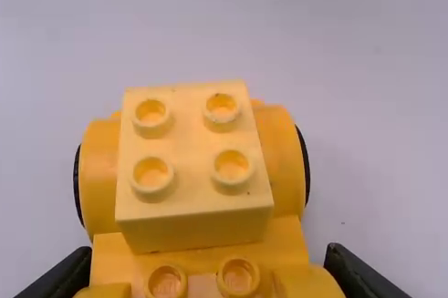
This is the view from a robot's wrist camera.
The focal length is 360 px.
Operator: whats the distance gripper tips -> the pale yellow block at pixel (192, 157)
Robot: Estimated at 3.7 centimeters.
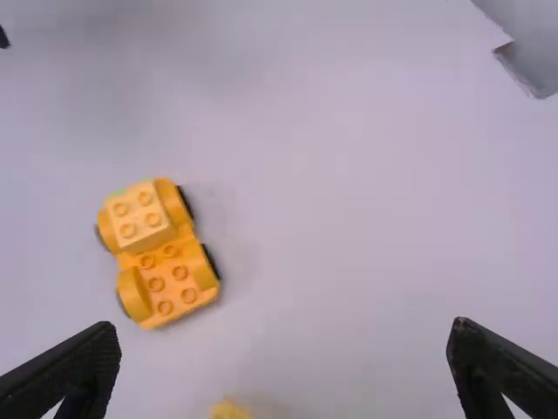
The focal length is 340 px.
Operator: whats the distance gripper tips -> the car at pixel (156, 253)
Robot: Estimated at 14.9 centimeters.
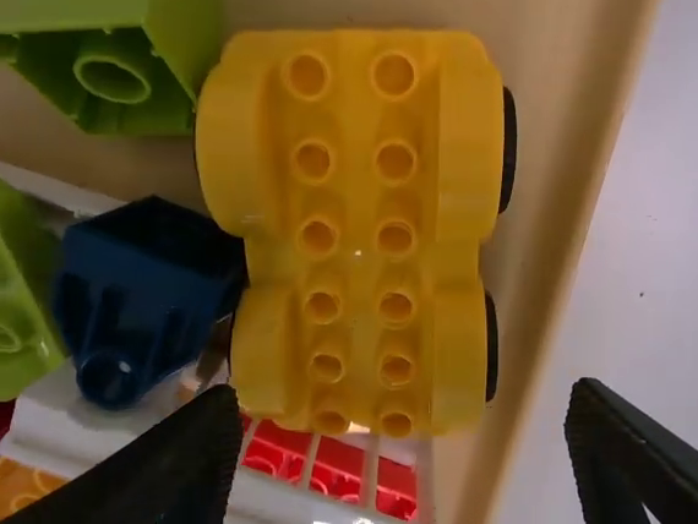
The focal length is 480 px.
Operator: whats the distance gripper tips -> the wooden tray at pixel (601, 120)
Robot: Estimated at 7.8 centimeters.
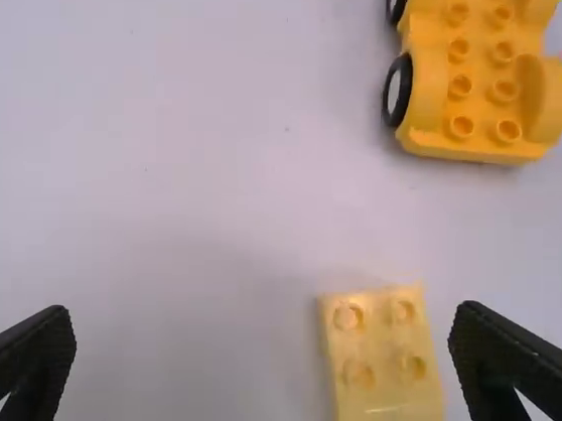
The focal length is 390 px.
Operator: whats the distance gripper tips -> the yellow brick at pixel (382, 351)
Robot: Estimated at 4.6 centimeters.
